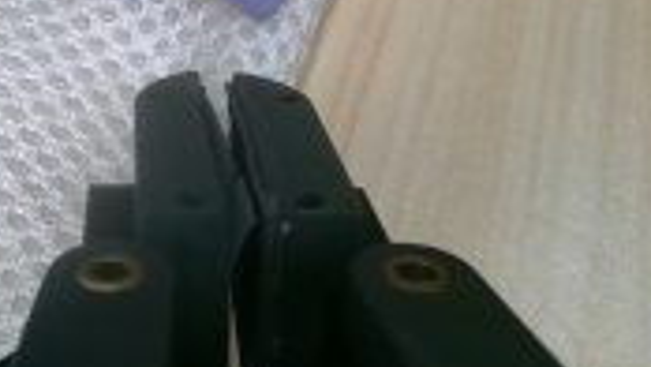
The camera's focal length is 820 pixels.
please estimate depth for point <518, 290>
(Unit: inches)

4.9 in.

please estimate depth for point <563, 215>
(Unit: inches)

5.1 in.

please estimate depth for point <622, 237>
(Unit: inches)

5.2 in.

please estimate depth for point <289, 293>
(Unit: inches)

3.0 in.

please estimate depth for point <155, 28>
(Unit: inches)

4.1 in.

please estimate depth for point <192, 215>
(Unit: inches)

2.9 in.

